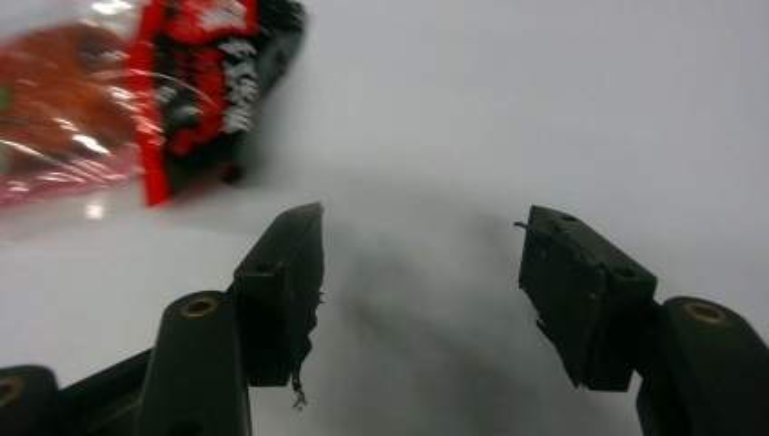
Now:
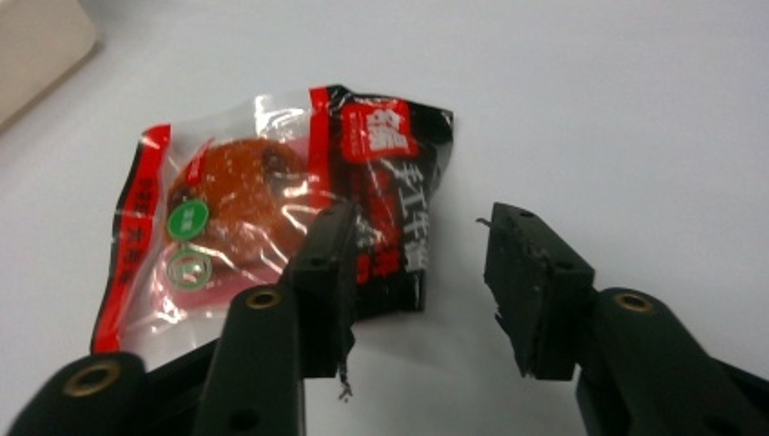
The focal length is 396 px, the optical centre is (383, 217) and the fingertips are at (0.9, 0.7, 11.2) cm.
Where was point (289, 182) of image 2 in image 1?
[104, 64]
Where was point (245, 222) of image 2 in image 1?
[51, 107]
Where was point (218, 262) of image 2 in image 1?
[21, 152]
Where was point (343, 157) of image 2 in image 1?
[170, 36]
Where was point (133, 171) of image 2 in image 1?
out of view
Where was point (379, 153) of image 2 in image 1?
[212, 32]
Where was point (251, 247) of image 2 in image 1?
[60, 135]
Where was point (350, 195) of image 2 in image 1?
[173, 71]
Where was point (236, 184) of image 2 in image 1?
[42, 69]
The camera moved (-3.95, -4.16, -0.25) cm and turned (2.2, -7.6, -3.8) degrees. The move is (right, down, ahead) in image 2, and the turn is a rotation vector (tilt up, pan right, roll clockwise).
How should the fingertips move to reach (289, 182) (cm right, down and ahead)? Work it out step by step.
Match in image 1: (104, 64)
Lens distortion: small
Corrected for the turn = (104, 64) rotated by (-2.2, 7.6, 3.8) degrees = (188, 77)
Parallax in y = 77 - 182 = -105 px
Pixels from centre = 77 - 217 = -140 px
Depth = (focal length × move down - pixels from centre × move ahead) / parallax = (396 × (-4.16) - (-140) × (-0.25)) / (-105) = (-1647.36 - 35) / (-105) = -1682.36 / (-105) = 16.0 cm
Right of the camera = (x - centre x) × depth / focal length = (289 - 383) × 16.0 / 396 = -3.8 cm
Down from the camera = (y - centre y) × depth / focal length = (182 - 217) × 16.0 / 396 = -1.4 cm
Offset = (right, down, depth) - fingertips = (-3.8, -1.4, 16.0) - (0.9, 0.7, 11.2) = (-4.7, -2.1, 4.8) cm
If I closed now, would that point be between the fingertips? no
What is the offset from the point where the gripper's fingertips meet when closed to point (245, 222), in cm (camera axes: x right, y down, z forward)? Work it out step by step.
Match in image 1: (51, 107)
Lens distortion: small
Corrected for the turn = (51, 107) rotated by (-2.2, 7.6, 3.8) degrees = (141, 115)
Parallax in y = 115 - 222 = -107 px
Pixels from centre = 115 - 217 = -102 px
Depth = (focal length × move down - pixels from centre × move ahead) / parallax = (396 × (-4.16) - (-102) × (-0.25)) / (-107) = (-1647.36 - 25.5) / (-107) = -1672.86 / (-107) = 15.6 cm
Right of the camera = (x - centre x) × depth / focal length = (245 - 383) × 15.6 / 396 = -5.4 cm
Down from the camera = (y - centre y) × depth / focal length = (222 - 217) × 15.6 / 396 = 0.2 cm
Offset = (right, down, depth) - fingertips = (-5.4, 0.2, 15.6) - (0.9, 0.7, 11.2) = (-6.3, -0.5, 4.4) cm
If I closed now, would that point be between the fingertips? no
